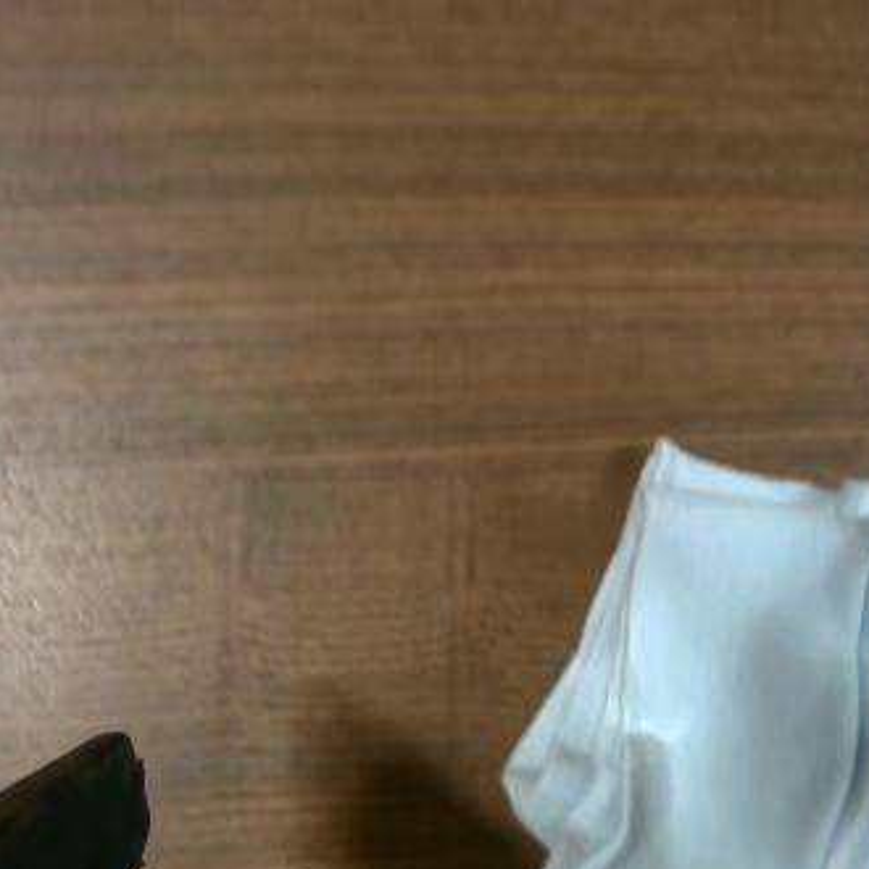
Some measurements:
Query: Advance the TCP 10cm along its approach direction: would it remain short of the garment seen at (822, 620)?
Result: no
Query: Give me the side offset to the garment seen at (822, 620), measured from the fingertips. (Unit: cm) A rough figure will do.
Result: Roughly 5cm to the right.
